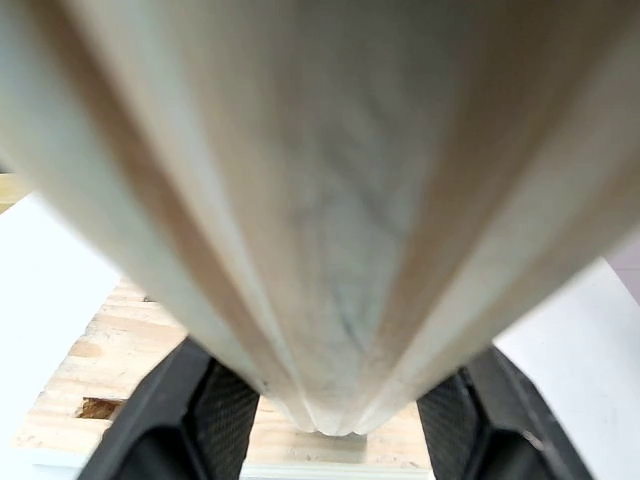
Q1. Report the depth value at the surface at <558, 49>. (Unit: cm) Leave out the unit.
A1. 3.0

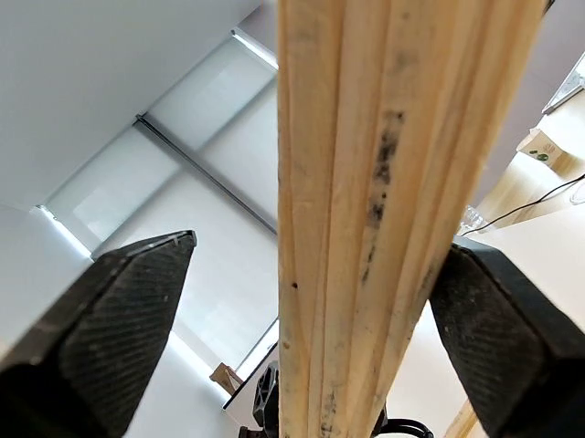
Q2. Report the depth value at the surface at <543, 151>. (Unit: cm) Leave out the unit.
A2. 76.4

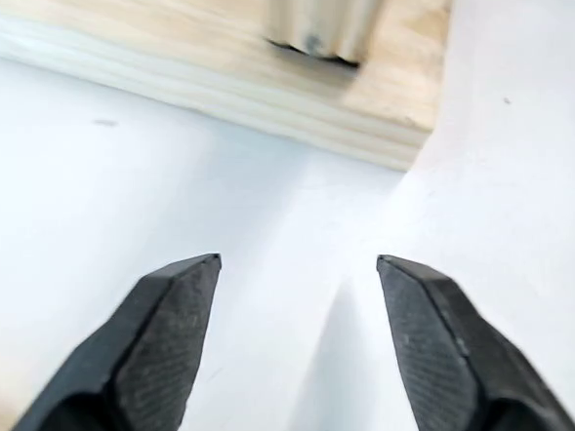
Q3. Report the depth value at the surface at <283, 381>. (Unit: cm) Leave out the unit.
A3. 10.2

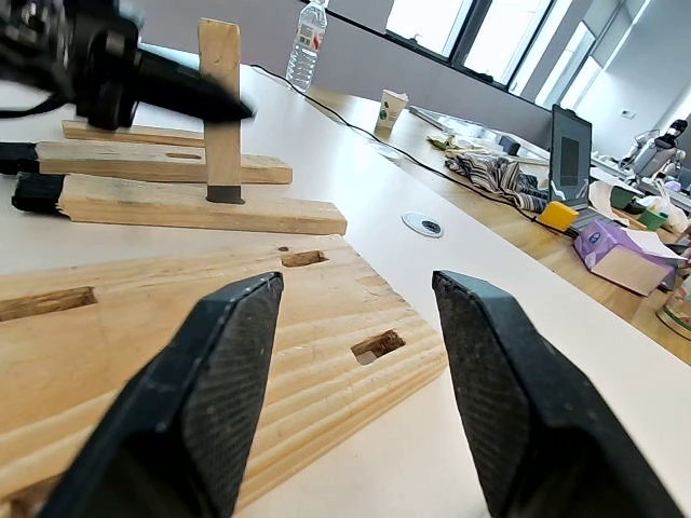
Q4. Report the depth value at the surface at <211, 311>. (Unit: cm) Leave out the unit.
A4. 7.0

